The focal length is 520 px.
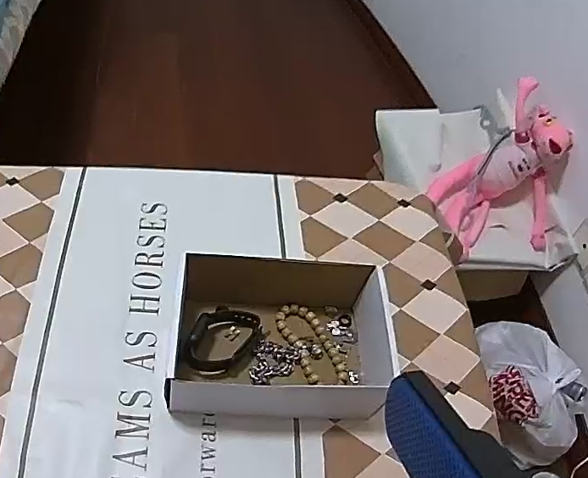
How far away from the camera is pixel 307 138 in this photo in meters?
1.405

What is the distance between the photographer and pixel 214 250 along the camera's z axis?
53.3cm

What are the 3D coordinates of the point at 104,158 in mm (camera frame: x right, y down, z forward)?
(-463, -201, 1213)

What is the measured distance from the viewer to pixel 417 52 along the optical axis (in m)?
1.557

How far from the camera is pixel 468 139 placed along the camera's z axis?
1145 mm

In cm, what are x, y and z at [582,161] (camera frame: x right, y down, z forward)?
(59.1, -14.5, 92.5)

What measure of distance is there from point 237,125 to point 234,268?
3.264 ft

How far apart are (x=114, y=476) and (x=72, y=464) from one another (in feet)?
0.119

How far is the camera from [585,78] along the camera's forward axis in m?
0.884

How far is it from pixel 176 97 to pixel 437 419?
1439 millimetres

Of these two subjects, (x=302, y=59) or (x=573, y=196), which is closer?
(x=573, y=196)

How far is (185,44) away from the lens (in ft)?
5.318

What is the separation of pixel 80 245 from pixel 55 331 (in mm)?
105

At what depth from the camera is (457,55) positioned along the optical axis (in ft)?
4.382

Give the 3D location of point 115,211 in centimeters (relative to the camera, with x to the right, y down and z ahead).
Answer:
(-19.2, -3.0, 53.8)

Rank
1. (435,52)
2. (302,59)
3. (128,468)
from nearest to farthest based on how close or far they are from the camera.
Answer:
(128,468) < (435,52) < (302,59)

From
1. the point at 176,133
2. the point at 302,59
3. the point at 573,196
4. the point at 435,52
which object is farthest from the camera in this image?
the point at 302,59

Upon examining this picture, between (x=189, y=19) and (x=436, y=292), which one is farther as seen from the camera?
(x=189, y=19)

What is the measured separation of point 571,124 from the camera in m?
0.945

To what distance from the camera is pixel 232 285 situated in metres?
0.471

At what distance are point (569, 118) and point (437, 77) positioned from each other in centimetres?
57.5

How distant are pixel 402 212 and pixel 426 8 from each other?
1.102 metres

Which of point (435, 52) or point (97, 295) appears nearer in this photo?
point (97, 295)
